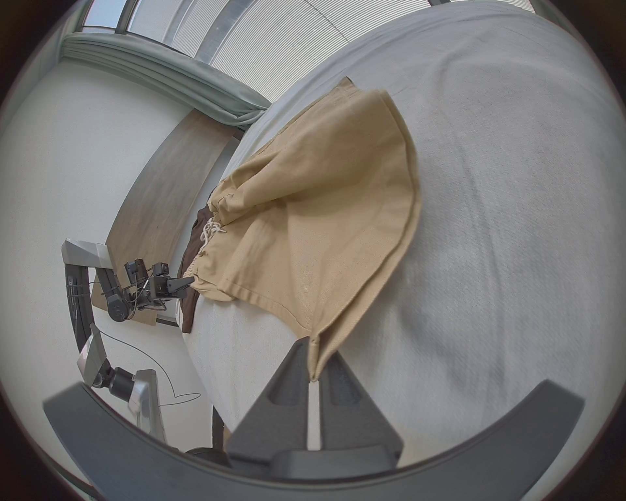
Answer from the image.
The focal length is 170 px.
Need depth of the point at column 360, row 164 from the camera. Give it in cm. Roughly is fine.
11 cm
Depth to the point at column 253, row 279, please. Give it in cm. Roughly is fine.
18 cm
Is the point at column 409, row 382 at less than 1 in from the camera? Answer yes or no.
No
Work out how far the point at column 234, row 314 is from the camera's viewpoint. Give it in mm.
223 mm
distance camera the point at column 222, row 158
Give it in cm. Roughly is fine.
102 cm
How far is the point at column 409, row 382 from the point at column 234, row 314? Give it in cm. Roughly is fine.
23 cm
